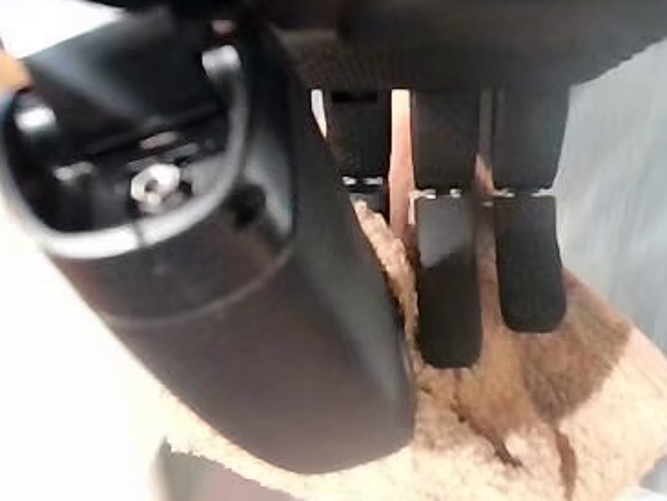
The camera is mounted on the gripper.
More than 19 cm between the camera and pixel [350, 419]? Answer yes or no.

No

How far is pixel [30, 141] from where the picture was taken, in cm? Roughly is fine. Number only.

7

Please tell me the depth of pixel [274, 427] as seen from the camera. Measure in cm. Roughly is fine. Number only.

9

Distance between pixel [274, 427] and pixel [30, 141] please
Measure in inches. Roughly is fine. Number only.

2

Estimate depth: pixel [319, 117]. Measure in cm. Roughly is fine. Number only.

12

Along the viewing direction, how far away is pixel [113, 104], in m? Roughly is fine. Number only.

0.06

